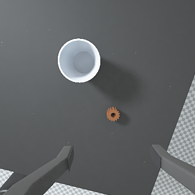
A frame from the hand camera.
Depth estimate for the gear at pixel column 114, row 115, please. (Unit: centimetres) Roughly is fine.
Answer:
The depth is 38 cm.
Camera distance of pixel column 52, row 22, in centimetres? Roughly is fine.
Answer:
It's roughly 35 cm from the lens.
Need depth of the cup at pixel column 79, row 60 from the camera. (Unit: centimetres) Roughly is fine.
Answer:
I'd say 36 cm.
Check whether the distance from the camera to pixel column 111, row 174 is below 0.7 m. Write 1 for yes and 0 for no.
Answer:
1
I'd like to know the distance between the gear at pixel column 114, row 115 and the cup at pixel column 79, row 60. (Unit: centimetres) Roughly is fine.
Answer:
They're about 15 cm apart.
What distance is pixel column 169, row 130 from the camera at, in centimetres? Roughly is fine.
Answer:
I'd say 39 cm.
